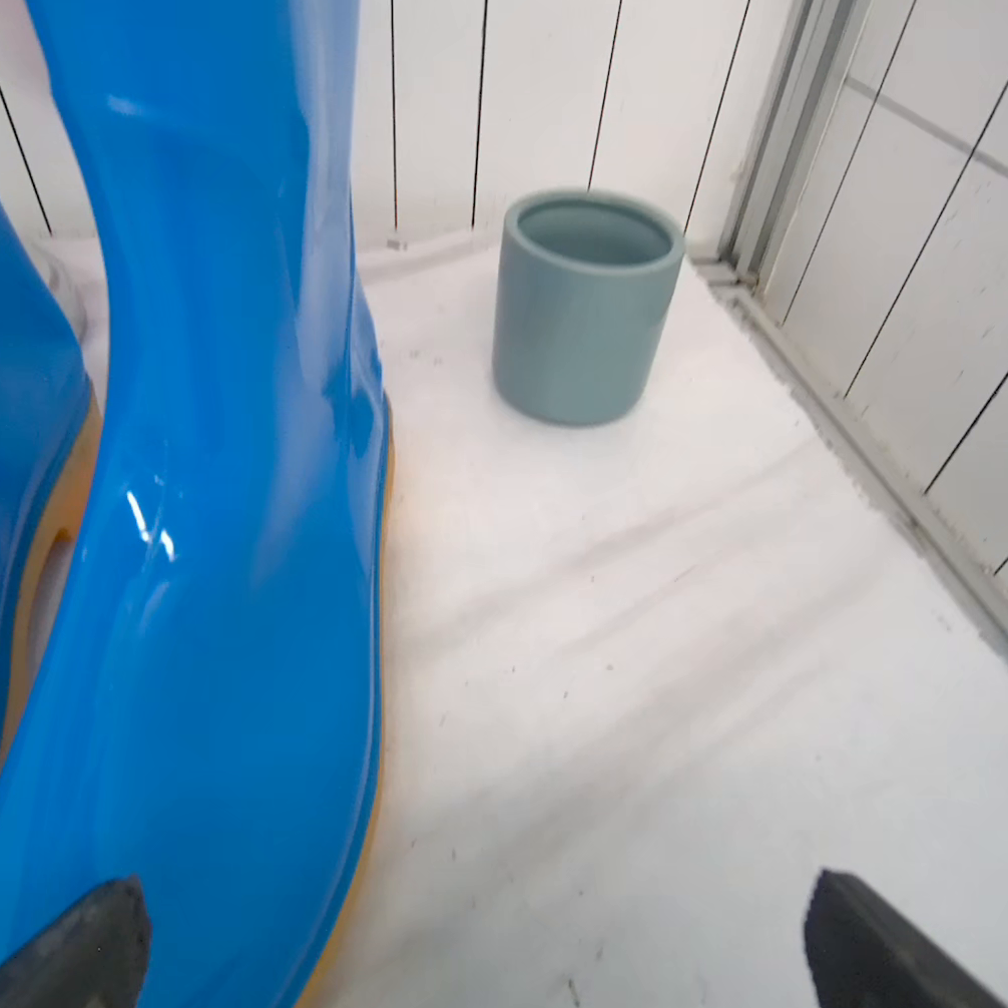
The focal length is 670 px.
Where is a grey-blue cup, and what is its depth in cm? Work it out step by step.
Pixel: (608, 302)
Opposite edges: (569, 423), (600, 191)
Apparent size = sqrt((600 - 569)^2 + (423 - 191)^2) = 234 px
Physical size ≈ 9.9 cm
Depth = focal length * physical size / apparent size = 670 * 9.9 / 234 = 28.3 cm
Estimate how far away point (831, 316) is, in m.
0.42
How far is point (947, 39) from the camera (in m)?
0.33
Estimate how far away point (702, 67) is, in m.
0.42
